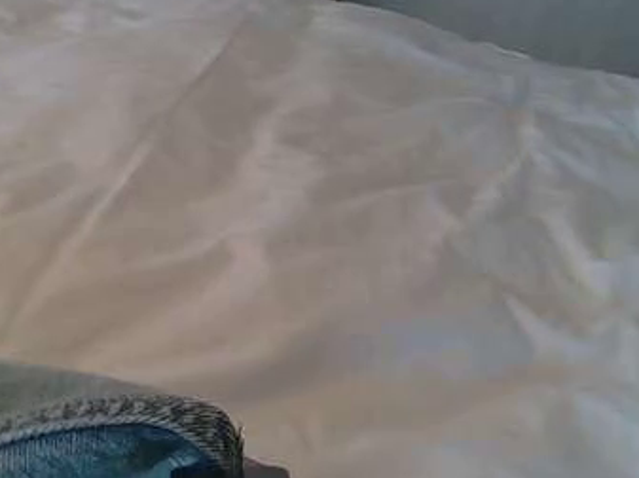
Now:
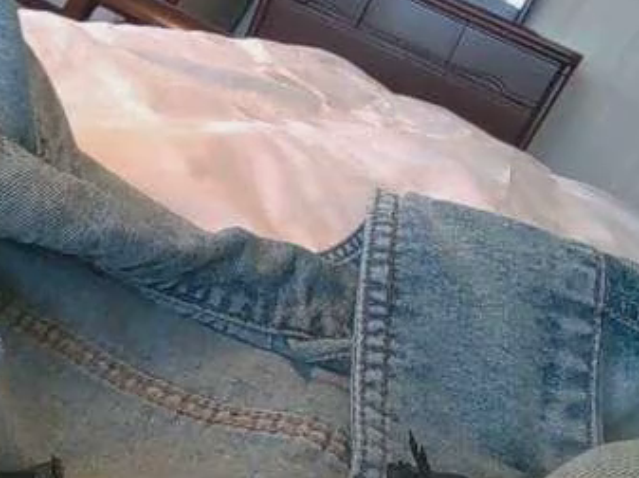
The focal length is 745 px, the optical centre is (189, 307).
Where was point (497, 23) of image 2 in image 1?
out of view
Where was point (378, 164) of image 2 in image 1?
[3, 125]
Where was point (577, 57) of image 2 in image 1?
out of view
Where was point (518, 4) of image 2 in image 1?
out of view
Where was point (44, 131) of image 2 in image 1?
out of view
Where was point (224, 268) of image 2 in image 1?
out of view
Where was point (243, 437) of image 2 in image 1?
out of view
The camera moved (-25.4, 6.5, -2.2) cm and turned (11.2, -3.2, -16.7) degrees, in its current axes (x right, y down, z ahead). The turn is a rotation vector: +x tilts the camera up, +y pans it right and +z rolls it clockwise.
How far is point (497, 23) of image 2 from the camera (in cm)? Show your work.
In image 1: out of view, so can't triangulate
Depth ~ 260.7 cm
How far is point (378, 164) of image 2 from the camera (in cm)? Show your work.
In image 1: (3, 125)
Lens distortion: small
Corrected for the turn = (3, 125) rotated by (-11.2, 3.2, 16.7) degrees = (88, 236)
Disparity in x = 88 - 378 = -290 px
Pixels from centre = 88 - 189 = -101 px
Depth = (focal length * move right - pixels from centre * move ahead) / disparity = (745 * (-25.4) - (-101) * (-2.2)) / (-290) = (-18923 - 222.2) / (-290) = -19145.2 / (-290) = 66.0 cm
